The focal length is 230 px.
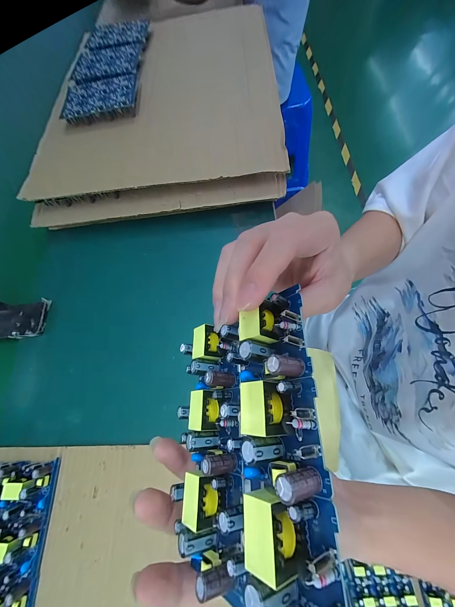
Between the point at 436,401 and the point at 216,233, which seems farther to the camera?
the point at 216,233

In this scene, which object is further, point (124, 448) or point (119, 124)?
point (119, 124)

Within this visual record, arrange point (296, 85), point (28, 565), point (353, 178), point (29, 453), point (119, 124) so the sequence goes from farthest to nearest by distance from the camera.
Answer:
point (353, 178)
point (296, 85)
point (119, 124)
point (29, 453)
point (28, 565)

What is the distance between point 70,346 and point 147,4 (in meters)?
1.039

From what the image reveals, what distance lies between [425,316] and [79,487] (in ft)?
1.471

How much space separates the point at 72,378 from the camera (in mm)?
296

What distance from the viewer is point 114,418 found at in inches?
10.77

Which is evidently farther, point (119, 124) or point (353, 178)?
point (353, 178)

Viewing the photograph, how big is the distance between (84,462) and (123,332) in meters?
0.151

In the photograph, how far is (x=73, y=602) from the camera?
21.5 centimetres

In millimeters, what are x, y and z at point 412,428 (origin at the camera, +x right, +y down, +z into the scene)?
(197, 133, 243)

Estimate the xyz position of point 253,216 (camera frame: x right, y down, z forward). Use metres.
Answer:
(0.041, -0.136, 0.357)

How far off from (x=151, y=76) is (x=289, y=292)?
2.141ft

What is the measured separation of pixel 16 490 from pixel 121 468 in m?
0.105

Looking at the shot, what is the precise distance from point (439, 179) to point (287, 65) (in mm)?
850

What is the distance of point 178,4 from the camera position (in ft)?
1.901

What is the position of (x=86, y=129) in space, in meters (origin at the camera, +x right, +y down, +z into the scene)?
(-0.246, -0.303, 0.398)

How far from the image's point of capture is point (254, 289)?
0.114 m

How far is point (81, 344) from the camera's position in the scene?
313 mm

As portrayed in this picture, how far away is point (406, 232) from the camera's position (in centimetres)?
26.6

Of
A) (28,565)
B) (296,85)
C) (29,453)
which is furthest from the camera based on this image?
(296,85)

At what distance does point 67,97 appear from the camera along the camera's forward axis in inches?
15.93

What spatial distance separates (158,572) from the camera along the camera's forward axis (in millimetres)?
111
